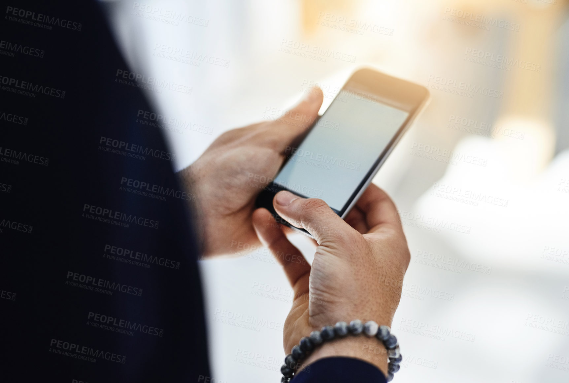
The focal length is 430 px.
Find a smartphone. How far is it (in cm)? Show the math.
Pixel: (348, 142)
Endpoints: (275, 217), (408, 82)
Span in the image = √((408 − 275)² + (217 − 82)²) = 190 px
Actual span ≈ 12.5 cm
Distance from the camera = focal length × actual span ÷ span in the image = 430 × 12.5 ÷ 190 = 28.3 cm
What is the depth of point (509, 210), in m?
0.29
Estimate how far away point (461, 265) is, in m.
0.29
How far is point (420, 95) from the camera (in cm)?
28.5
